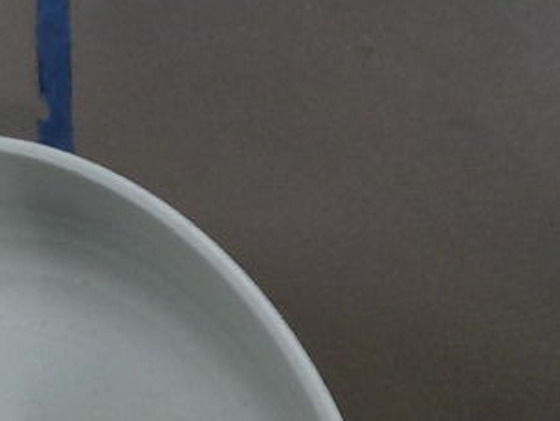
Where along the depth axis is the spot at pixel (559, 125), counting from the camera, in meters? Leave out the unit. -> 0.176
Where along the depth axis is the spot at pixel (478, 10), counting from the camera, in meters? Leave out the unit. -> 0.184
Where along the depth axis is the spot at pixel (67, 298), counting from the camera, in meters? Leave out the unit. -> 0.193
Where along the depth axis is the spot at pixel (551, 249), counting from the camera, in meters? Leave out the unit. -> 0.174
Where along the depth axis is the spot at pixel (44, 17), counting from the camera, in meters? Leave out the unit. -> 0.223
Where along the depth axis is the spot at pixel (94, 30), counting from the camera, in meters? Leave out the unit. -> 0.218
